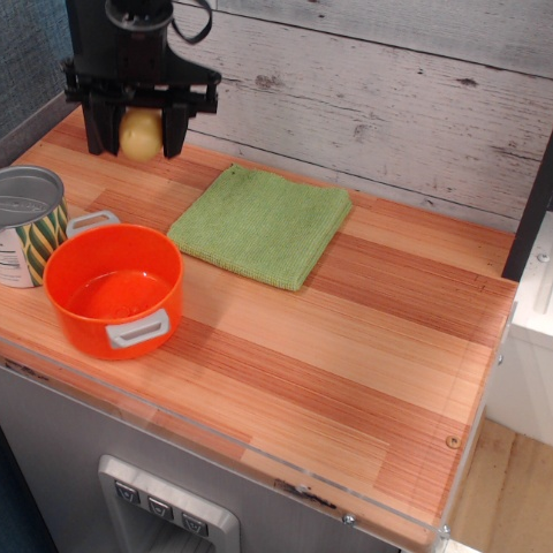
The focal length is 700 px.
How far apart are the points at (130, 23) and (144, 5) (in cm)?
1.3
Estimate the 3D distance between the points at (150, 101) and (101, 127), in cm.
3.7
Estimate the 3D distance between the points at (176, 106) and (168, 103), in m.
0.008
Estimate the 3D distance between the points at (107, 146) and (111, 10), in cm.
10.4
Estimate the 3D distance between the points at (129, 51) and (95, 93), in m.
0.04
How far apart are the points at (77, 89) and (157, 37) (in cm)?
7.4
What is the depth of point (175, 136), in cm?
47.5
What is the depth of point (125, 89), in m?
0.46
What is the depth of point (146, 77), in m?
0.44
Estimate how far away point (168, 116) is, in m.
0.46
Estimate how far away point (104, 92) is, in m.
0.45
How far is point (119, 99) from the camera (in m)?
0.46
